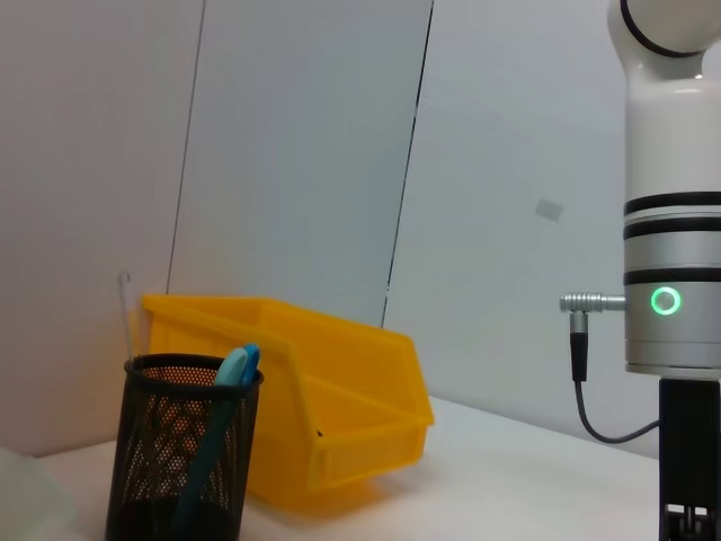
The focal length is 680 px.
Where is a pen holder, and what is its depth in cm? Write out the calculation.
Position in the image: (171, 397)
Edges: (117, 443), (249, 459)
Apparent size = √((249 - 117)² + (459 - 443)²) = 133 px
Actual size ≈ 7.6 cm
Depth = focal length × actual size / apparent size = 680 × 7.6 / 133 = 38.9 cm
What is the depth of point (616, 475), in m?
0.688
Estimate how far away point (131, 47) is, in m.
0.527
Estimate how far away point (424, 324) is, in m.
0.919
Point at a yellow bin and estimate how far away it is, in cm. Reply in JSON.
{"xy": [346, 416], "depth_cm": 59.1}
